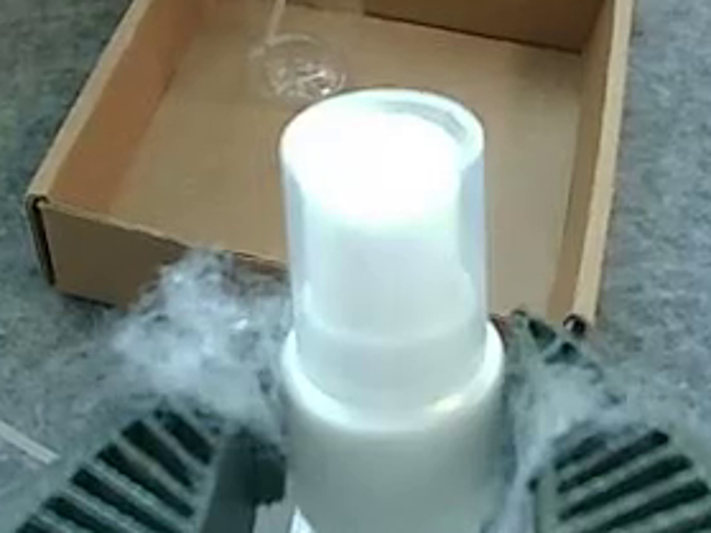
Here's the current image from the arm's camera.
Tell me the distance from the viewpoint to the spot at pixel (330, 1).
Answer: 0.386 m
Tell me the distance from the viewpoint to the cardboard box at (131, 235).
Answer: 0.306 m
Tell me the distance from the viewpoint to the spot at pixel (80, 371).
Answer: 0.324 m
